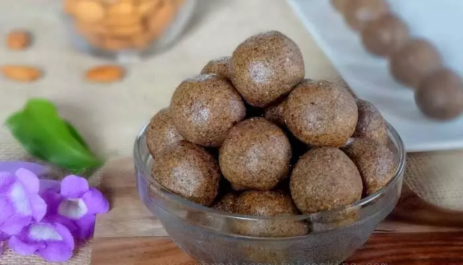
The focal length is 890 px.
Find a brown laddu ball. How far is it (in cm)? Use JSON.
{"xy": [267, 210], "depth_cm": 41.9}
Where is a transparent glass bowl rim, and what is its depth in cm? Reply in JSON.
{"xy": [288, 218], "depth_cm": 41.0}
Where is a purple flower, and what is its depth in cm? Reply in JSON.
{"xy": [75, 205], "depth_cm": 51.8}
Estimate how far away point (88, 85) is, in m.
0.718
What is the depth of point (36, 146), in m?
0.592
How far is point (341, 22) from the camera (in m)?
0.764
